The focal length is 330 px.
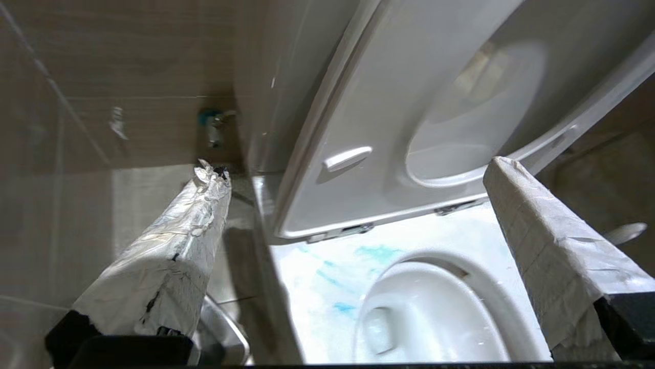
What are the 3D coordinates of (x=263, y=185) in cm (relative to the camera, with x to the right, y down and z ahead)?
(-9.1, -0.4, 44.9)

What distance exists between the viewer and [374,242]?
0.469 metres

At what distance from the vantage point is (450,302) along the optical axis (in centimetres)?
58.7

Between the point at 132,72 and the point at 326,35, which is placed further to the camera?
the point at 132,72

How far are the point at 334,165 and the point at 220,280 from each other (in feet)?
1.996

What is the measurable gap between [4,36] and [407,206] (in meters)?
0.568

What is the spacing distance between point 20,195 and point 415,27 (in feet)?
1.644

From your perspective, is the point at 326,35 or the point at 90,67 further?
the point at 90,67

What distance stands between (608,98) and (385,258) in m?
0.316

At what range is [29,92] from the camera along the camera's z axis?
18.40 inches

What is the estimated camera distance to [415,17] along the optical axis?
0.656 ft

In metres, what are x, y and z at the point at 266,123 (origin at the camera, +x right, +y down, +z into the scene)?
(-0.066, -0.066, 0.341)

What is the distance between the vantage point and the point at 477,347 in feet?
1.839

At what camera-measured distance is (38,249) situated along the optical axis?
0.437 meters

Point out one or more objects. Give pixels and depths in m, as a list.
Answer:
- wall valve [214, 126]: 0.709 m

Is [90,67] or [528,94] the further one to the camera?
[90,67]

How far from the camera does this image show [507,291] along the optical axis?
1.679 ft

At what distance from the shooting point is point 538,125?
404mm
